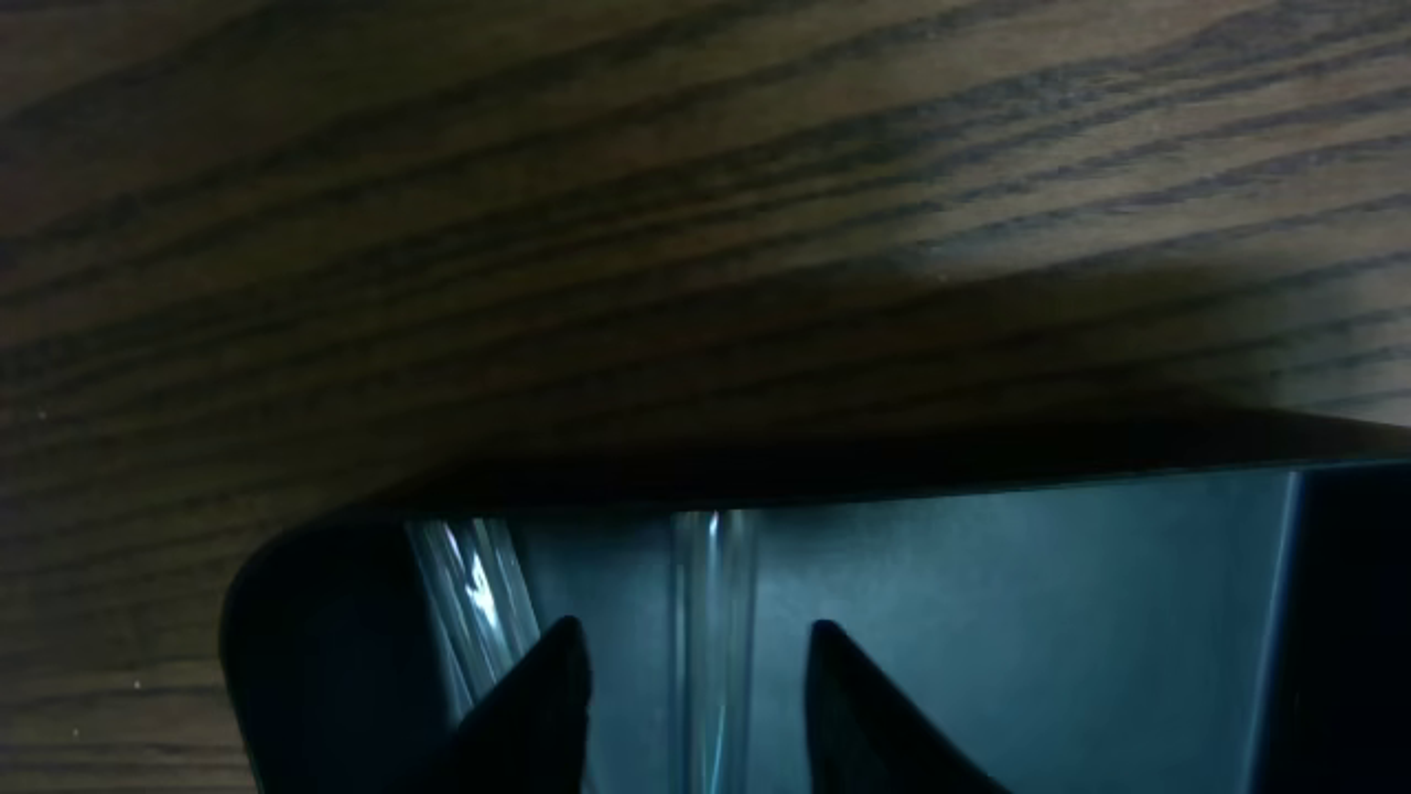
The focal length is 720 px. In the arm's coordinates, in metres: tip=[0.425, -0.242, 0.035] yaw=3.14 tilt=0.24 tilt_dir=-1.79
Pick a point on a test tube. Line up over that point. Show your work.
Test tube: at (711, 561)
Spot straight below the gripper: (694, 540)
Error right in the image ≈ 0.003 m
Error up in the image ≈ -0.004 m
Image right, in the arm's axes = (cos(yaw), sin(yaw)) = (cos(3.14), sin(3.14)) = (-1.000, 0.002)
Image up, in the arm's axes = (-sin(yaw), cos(yaw)) = (-0.002, -1.000)
Move = error right × image right + error up × image up = 0.003 × (-1.000, 0.002) + (-0.004) × (-0.002, -1.000) = (-0.003, 0.004) m
Goal = tip + move = (0.425, -0.242) + (-0.003, 0.004) = (0.422, -0.238) m
Length of the move = √((-0.003)² + 0.004²) = 0.005 m
Lined up before the move (within 0.02 m)? 0.005 < 0.02, so yes
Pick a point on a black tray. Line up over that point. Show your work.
Black tray: at (1059, 596)
Spot straight below the gripper: (694, 540)
Error right in the image ≈ 0.071 m
Error up in the image ≈ -0.012 m
Image right, in the arm's axes = (cos(yaw), sin(yaw)) = (cos(3.14), sin(3.14)) = (-1.000, 0.002)
Image up, in the arm's axes = (-sin(yaw), cos(yaw)) = (-0.002, -1.000)
Move = error right × image right + error up × image up = 0.071 × (-1.000, 0.002) + (-0.012) × (-0.002, -1.000) = (-0.071, 0.012) m
Goal = tip + move = (0.425, -0.242) + (-0.071, 0.012) = (0.354, -0.230) m
Length of the move = √((-0.071)² + 0.012²) = 0.072 m
Lined up before the move (within 0.02 m)? 0.072 ≥ 0.02, so no
